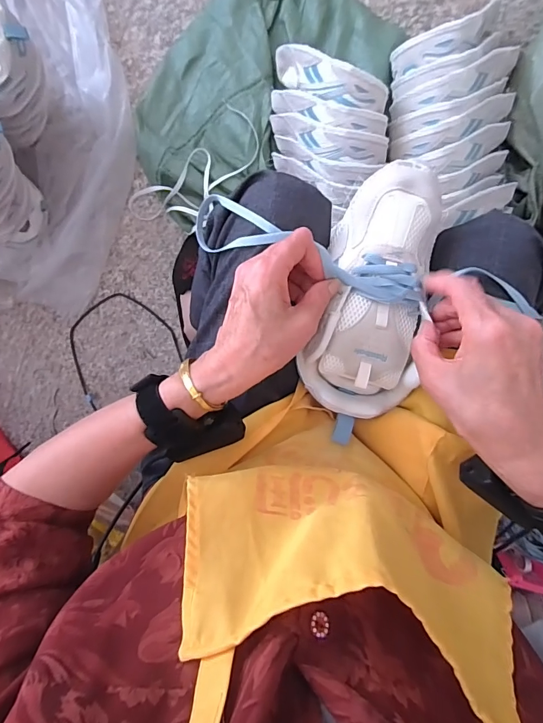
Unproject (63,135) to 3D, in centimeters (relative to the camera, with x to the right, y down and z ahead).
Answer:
(-41.3, -44.9, 78.0)

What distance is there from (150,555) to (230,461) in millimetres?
134

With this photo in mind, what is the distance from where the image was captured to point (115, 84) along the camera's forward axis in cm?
73.9

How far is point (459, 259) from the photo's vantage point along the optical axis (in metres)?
0.359

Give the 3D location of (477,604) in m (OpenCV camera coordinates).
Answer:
(0.136, 0.161, 0.261)

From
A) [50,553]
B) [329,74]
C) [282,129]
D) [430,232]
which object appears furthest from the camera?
[282,129]

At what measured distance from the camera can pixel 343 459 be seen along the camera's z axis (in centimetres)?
36.2

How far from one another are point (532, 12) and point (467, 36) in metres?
0.253

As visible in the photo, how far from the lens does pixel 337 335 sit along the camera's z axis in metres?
0.340

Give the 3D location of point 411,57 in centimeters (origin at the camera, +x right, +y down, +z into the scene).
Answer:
(22.8, -49.7, 64.1)

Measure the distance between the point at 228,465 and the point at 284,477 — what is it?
80 mm

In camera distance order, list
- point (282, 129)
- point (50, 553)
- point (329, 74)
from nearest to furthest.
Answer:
point (50, 553), point (329, 74), point (282, 129)

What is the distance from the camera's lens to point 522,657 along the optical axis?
0.248 m

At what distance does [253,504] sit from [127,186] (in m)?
0.732

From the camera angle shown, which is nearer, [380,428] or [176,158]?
[380,428]

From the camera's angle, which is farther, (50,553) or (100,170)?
(100,170)

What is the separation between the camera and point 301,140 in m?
0.682

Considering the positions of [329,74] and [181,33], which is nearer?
[329,74]

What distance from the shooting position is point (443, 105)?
2.071 ft

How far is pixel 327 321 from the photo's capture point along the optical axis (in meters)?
0.336

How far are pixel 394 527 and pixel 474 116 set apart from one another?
69.0 cm

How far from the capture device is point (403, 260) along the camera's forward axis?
0.343 meters

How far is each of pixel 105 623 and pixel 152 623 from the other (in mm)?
26
